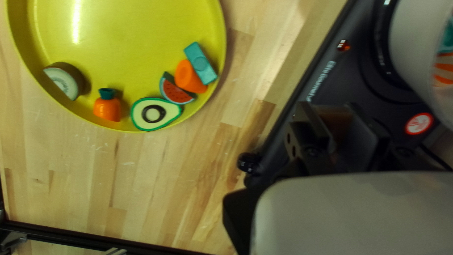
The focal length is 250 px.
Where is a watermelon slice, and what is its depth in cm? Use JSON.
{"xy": [175, 95], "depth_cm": 33.6}
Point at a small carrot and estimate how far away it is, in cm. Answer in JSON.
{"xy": [107, 104], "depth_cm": 33.3}
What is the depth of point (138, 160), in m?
0.423
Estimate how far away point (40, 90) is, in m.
0.353
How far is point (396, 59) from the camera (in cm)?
23.4
